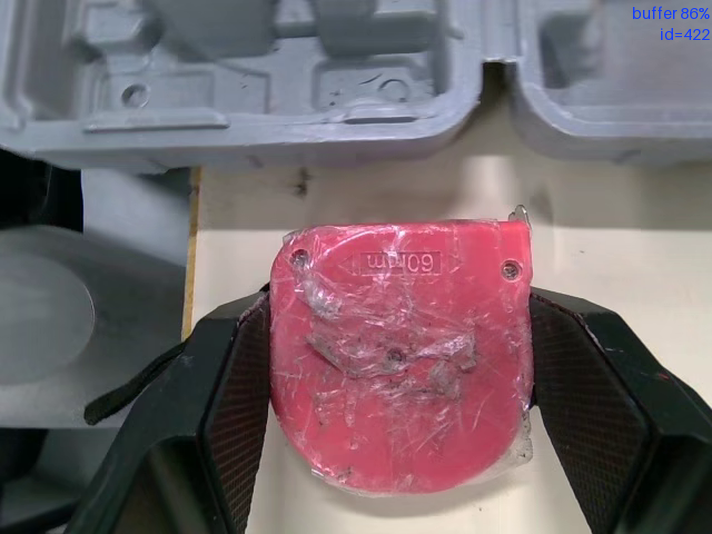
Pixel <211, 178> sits 11cm from the camera.
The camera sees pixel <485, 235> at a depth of 9cm.
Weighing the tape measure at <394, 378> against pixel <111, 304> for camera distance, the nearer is the tape measure at <394, 378>.
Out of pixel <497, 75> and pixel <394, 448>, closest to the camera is pixel <394, 448>.
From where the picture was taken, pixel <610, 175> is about 11cm away.
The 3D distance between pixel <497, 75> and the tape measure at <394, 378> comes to 8cm.
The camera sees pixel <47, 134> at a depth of 10cm.
